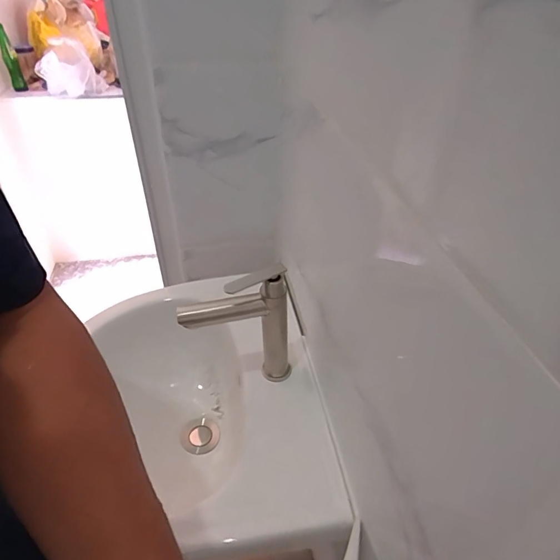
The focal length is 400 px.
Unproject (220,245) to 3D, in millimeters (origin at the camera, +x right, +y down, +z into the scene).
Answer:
(-104, -61, 708)

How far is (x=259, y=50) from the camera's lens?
1.787ft

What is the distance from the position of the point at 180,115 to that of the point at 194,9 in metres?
0.133

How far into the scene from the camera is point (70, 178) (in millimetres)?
1837

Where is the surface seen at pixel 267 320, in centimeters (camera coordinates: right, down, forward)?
(-1.5, 4.8, 47.0)

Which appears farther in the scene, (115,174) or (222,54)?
(115,174)

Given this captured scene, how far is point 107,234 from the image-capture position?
1.944 metres

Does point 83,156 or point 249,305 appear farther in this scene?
point 83,156

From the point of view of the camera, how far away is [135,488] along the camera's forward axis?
26.1 cm

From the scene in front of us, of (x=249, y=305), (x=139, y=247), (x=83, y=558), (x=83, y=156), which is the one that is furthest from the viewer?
(x=139, y=247)

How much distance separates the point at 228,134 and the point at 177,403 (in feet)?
1.417

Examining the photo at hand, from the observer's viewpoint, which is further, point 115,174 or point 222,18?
point 115,174

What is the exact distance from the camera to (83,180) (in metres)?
1.842

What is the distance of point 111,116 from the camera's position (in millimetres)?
1635

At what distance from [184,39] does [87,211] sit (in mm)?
1584

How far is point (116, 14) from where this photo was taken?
0.518 meters

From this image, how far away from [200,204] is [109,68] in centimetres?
147.0

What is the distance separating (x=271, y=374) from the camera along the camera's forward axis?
0.529 meters

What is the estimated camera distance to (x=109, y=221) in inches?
75.59

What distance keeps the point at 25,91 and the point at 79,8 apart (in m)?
0.515

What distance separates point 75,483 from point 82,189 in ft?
6.179

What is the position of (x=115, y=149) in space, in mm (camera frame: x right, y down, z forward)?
(-705, -562, 1727)

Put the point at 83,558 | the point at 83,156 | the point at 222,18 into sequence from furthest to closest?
1. the point at 83,156
2. the point at 222,18
3. the point at 83,558
